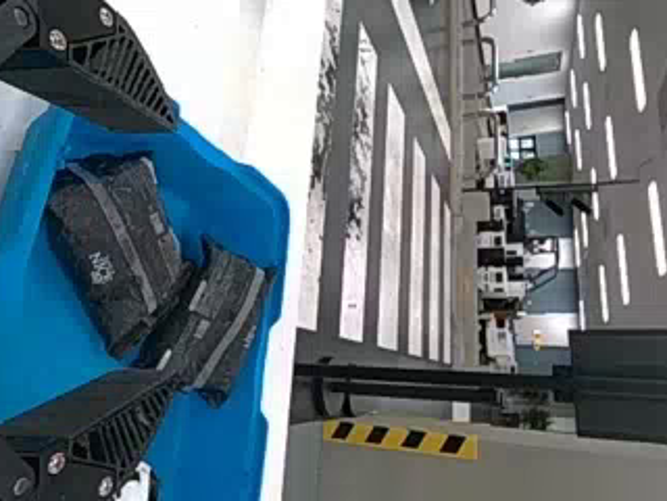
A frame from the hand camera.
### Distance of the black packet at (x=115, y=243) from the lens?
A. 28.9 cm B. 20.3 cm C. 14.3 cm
A. 28.9 cm

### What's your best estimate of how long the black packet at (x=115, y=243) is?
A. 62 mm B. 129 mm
B. 129 mm

